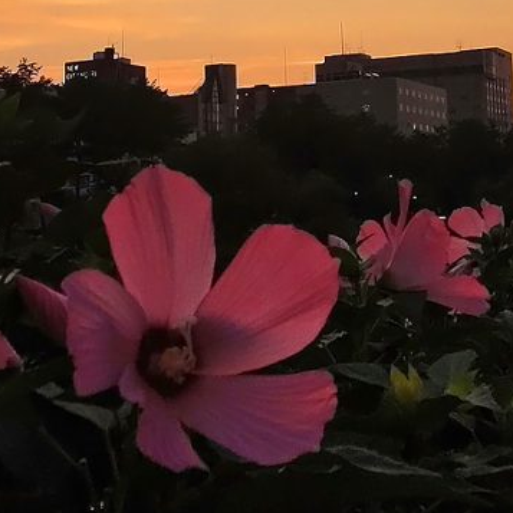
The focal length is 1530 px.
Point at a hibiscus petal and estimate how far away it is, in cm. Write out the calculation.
Position in the image: (260, 413)
Opposite edges: (145, 411), (331, 414)
Apparent span = sqrt((331 - 145)^2 + (414 - 411)^2) = 186 px
Real span ≈ 11.3 cm
Distance from the camera = focal length * real span / apparent span = 1530 * 11.3 / 186 = 93.0 cm
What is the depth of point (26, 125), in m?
1.024
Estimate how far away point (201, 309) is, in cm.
94.1
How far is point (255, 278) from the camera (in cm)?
94.2
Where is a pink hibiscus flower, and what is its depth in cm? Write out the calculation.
Position in the image: (203, 326)
Opposite edges: (105, 211), (312, 450)
Apparent span = sqrt((312 - 105)^2 + (450 - 211)^2) = 316 px
Real span ≈ 19.3 cm
Distance from the camera = focal length * real span / apparent span = 1530 * 19.3 / 316 = 93.4 cm
